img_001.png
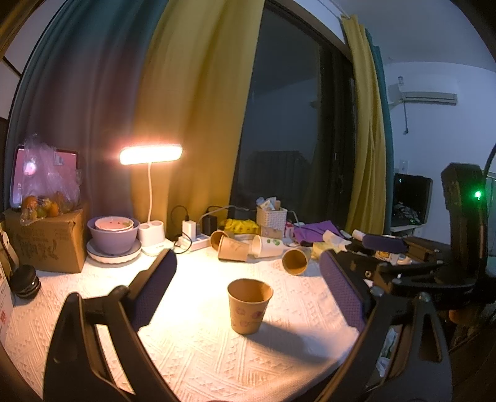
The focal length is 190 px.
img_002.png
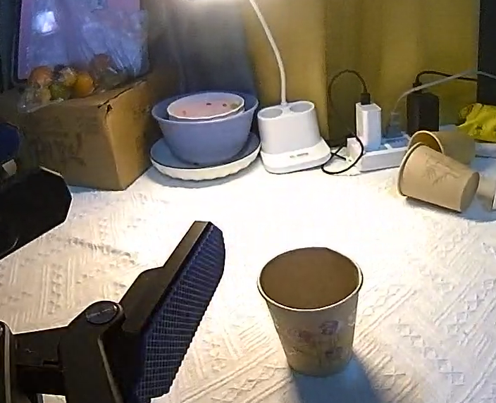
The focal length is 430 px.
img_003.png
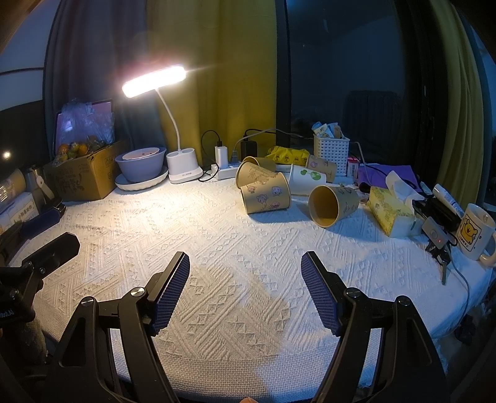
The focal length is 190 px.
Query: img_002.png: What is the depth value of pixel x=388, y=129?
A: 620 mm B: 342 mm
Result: A
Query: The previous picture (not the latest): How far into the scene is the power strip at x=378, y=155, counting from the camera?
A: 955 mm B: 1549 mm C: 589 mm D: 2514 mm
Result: C
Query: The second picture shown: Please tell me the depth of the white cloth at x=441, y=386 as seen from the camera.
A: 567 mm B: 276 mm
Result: B
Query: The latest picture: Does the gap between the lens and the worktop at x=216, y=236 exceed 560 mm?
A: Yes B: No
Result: B
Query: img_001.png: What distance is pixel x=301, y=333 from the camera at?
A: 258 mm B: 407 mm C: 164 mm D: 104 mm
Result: A
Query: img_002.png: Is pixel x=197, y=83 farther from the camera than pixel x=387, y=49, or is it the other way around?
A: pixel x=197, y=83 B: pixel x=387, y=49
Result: A
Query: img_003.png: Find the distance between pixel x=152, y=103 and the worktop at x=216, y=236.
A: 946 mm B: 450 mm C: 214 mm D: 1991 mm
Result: B
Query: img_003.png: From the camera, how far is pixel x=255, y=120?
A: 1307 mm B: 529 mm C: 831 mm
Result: B
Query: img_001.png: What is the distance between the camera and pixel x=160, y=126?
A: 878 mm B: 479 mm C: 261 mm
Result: B
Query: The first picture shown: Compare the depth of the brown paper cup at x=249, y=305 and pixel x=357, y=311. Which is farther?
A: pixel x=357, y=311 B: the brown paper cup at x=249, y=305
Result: B
